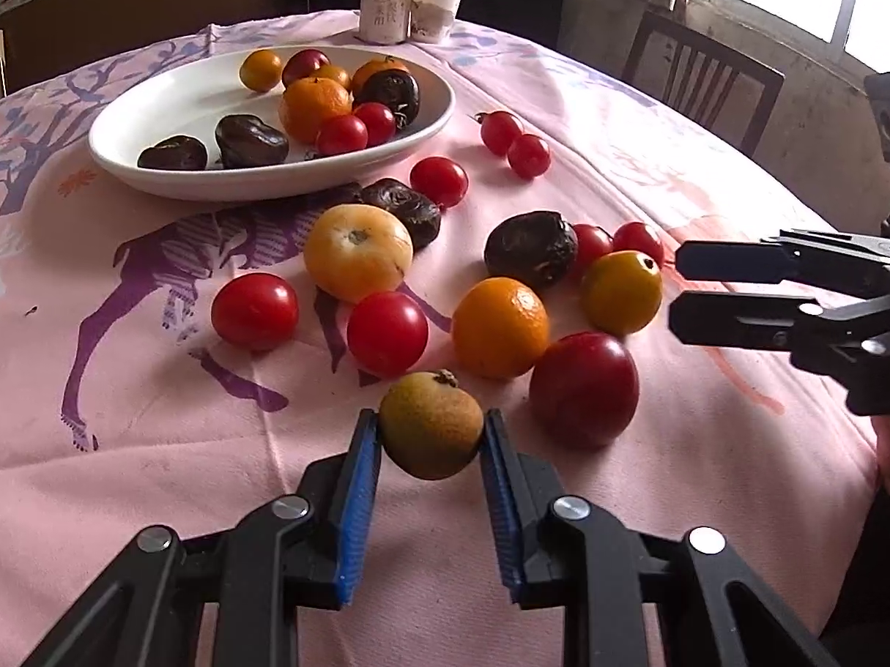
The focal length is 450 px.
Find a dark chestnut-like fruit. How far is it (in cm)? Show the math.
Position in the image: (530, 249)
Edges: (491, 233), (574, 260)
Apparent size = sqrt((574 - 491)^2 + (260 - 233)^2) = 87 px
Real size: about 4.0 cm
Distance = focal length * real size / apparent size = 450 * 4.0 / 87 = 20.7 cm
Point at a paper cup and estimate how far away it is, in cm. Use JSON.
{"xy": [433, 1], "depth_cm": 48.1}
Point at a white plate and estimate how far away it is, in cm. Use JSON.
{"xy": [184, 99], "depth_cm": 30.0}
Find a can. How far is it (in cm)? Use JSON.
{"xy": [384, 17], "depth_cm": 48.1}
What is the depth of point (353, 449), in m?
0.101
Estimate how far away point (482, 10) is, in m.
1.245
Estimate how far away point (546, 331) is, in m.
0.157
